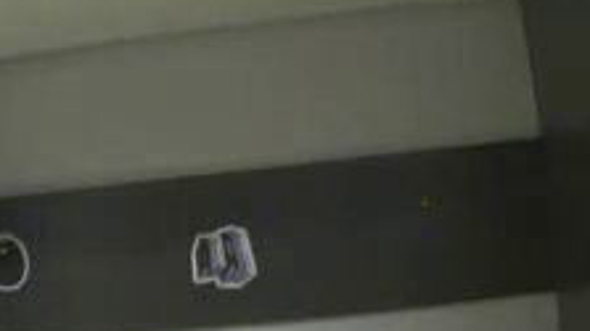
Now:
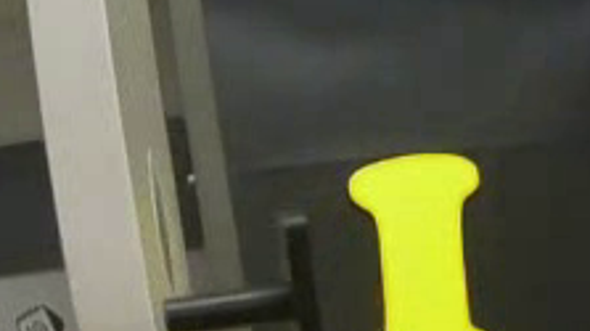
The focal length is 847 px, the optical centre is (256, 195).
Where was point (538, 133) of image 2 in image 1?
out of view
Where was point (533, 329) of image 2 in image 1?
out of view
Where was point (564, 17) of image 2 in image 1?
out of view
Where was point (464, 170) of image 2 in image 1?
out of view
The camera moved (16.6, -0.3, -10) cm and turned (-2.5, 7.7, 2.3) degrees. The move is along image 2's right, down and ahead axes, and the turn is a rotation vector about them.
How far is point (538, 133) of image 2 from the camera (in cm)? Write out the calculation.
Same point in image 1: out of view, so can't triangulate
Estimated depth ≈ 104.5 cm
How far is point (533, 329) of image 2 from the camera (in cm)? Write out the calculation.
Same point in image 1: out of view, so can't triangulate
Estimated depth ≈ 104.7 cm
